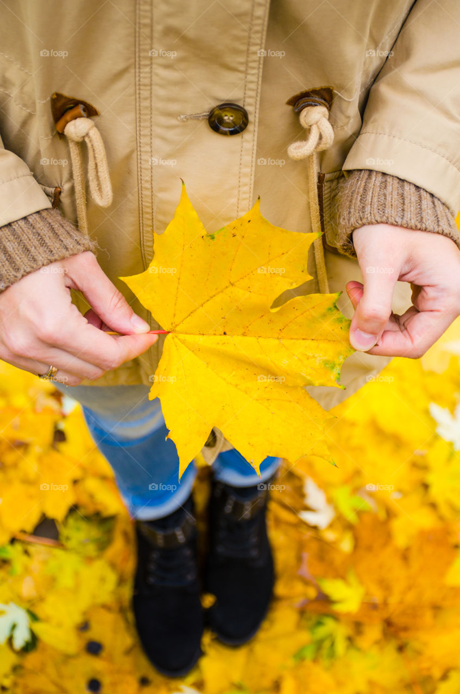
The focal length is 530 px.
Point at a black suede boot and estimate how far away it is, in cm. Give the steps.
Position in the image: (169, 591)
Edges: (167, 516), (170, 676)
Apparent size = √((170 - 167)² + (676 - 516)²) = 160 px
True size ≈ 22.9 cm
Depth = focal length × true size / apparent size = 530 × 22.9 / 160 = 75.9 cm
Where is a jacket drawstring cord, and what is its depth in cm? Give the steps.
Position in the image: (311, 151)
Edges: (313, 105), (322, 293)
Apparent size = √((322 - 313)² + (293 - 105)²) = 188 px
True size ≈ 14.7 cm
Depth = focal length × true size / apparent size = 530 × 14.7 / 188 = 41.4 cm
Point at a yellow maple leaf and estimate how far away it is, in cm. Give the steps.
Position in the image: (240, 336)
Edges: (184, 188), (273, 455)
Apparent size = √((273 - 184)² + (455 - 188)²) = 281 px
True size ≈ 22.6 cm
Depth = focal length × true size / apparent size = 530 × 22.6 / 281 = 42.6 cm
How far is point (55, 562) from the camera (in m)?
0.795
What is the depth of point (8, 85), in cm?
41.0
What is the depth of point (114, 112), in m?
0.411
